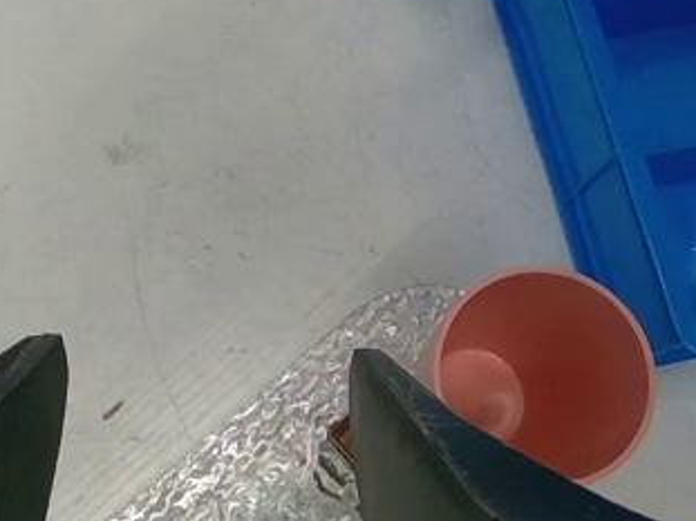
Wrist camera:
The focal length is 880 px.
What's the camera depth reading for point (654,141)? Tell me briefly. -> Estimated at 46.5 cm.
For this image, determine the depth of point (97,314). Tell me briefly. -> Depth: 41.4 cm.
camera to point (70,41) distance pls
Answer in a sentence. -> Point (70,41) sits about 44.9 cm away.
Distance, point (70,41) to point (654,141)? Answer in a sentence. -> That's roughly 30.4 cm.
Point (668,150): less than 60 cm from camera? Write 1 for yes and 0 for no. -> 1
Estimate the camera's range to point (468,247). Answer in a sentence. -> The depth is 44.4 cm.
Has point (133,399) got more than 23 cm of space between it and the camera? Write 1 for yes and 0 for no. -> 1
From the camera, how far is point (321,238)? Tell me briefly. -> About 43.7 cm from the camera.
